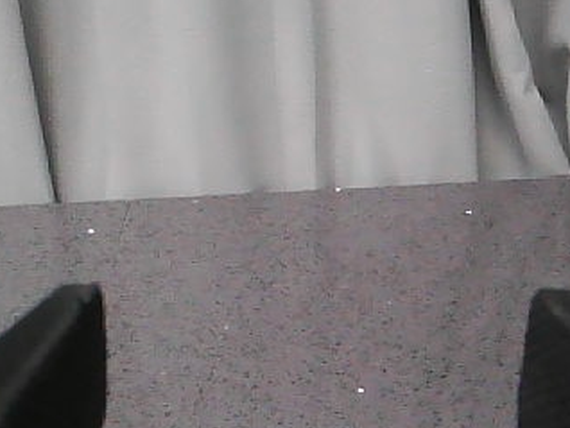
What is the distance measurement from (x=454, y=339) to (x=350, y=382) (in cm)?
8.3

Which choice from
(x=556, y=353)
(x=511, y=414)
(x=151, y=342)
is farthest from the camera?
(x=151, y=342)

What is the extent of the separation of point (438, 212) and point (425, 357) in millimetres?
192

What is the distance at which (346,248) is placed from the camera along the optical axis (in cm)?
71.5

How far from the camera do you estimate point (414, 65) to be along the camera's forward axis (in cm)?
75.4

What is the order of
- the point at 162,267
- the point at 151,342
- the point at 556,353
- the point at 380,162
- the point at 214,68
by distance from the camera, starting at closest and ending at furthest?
the point at 556,353 → the point at 151,342 → the point at 162,267 → the point at 214,68 → the point at 380,162

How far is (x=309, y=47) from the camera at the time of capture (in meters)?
0.75

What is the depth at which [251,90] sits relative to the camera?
764 millimetres

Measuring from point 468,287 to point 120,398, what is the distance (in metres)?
0.26

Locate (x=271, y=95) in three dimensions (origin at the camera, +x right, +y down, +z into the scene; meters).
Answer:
(-0.012, -0.104, 0.768)

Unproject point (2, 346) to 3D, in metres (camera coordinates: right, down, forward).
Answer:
(-0.030, 0.014, 0.099)

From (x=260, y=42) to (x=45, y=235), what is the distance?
0.24 metres

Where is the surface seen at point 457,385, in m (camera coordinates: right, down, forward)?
(0.110, 0.108, 0.571)

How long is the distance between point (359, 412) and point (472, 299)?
14.3cm

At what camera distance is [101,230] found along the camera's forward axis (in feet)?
2.46

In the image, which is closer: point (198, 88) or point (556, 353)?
point (556, 353)

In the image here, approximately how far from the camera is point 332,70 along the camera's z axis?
2.520ft

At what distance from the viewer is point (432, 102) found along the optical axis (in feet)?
2.52

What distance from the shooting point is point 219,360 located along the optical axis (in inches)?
23.74

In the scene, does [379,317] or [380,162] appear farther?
[380,162]

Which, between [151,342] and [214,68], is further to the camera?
[214,68]

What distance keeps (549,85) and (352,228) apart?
0.23m

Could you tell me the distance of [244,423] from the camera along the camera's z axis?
0.55m
